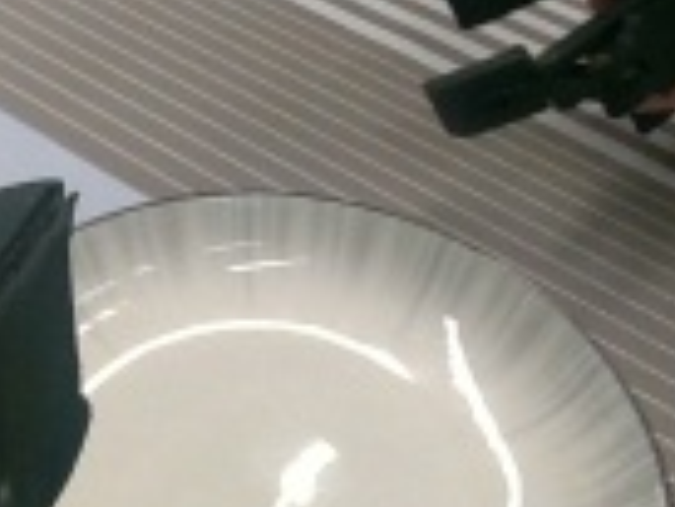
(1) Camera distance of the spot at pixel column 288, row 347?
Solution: about 12.6 in
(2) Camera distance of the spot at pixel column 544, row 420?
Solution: about 11.8 in
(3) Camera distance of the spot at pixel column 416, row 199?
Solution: about 15.9 in
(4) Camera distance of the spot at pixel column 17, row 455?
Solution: about 3.4 in
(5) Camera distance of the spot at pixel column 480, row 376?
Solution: about 12.3 in
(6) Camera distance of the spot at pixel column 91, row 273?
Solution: about 11.8 in
